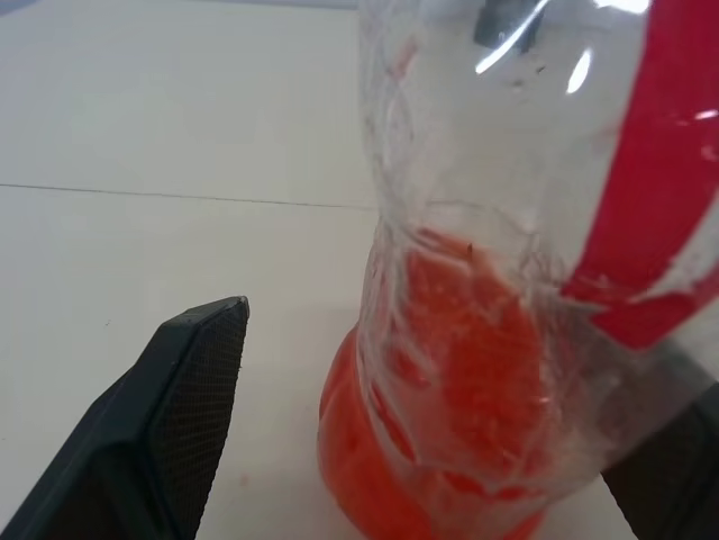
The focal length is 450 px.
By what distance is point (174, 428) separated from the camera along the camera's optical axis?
63 mm

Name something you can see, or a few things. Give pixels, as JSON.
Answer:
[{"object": "little red-orange drink", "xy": [449, 439]}]

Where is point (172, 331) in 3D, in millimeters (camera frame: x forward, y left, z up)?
(73, 30, -9)

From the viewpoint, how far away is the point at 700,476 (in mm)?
63

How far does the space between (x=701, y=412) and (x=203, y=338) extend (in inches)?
3.05

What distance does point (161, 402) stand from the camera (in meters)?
0.061

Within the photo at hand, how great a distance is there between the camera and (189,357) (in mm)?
68

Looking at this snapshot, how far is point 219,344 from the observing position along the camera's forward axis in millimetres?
81

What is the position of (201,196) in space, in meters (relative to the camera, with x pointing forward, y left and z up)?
(0.211, 0.074, 0.037)

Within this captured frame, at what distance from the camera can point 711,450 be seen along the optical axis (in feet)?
0.204

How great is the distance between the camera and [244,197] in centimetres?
21.1

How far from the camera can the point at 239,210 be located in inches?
7.97
